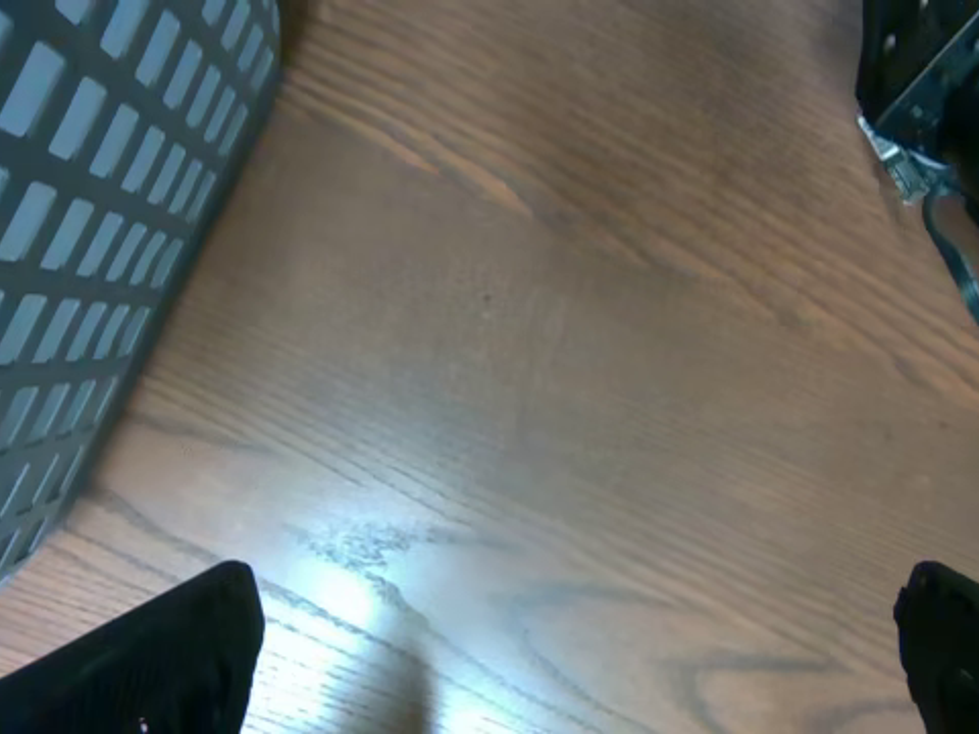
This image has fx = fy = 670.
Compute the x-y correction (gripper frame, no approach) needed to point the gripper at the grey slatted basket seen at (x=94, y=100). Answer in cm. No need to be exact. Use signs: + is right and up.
-16, 6
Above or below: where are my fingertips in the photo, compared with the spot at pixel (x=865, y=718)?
above
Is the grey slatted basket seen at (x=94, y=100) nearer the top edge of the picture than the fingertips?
yes
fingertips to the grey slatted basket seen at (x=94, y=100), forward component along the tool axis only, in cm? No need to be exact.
16
